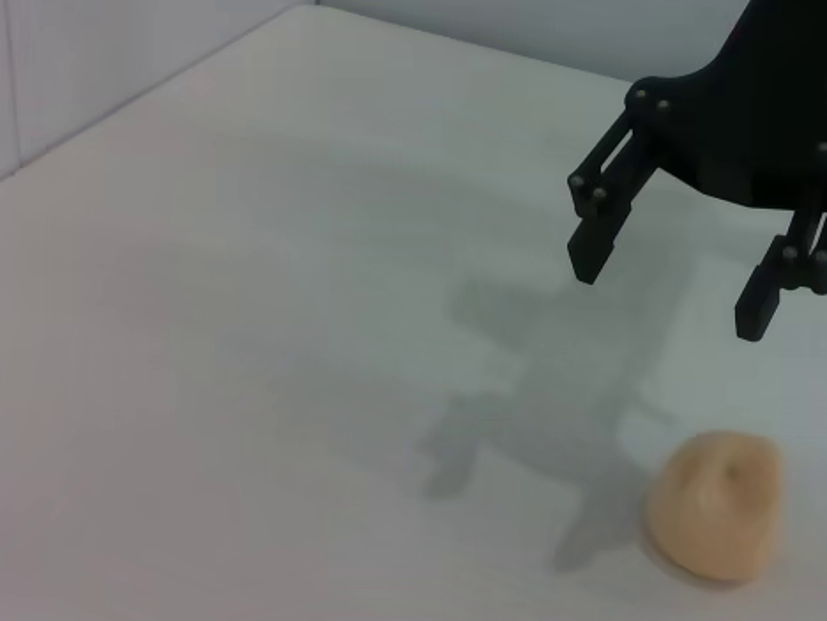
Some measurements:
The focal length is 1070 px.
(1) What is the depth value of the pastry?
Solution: about 42 cm
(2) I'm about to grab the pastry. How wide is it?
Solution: about 6 cm
